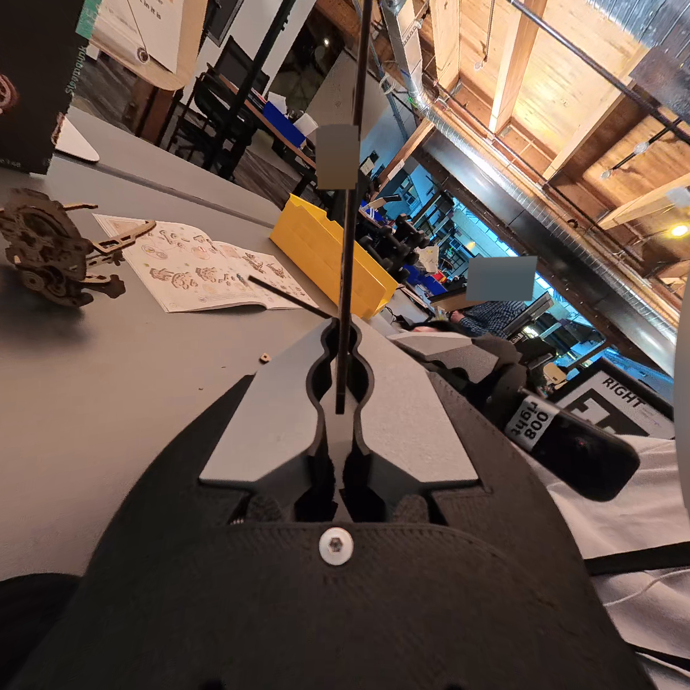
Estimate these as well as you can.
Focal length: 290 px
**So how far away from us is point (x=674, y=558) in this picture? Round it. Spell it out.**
Twenty-two centimetres

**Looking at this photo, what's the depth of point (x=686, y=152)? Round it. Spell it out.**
Three hundred twelve centimetres

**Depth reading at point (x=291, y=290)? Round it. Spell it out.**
Fifty-two centimetres

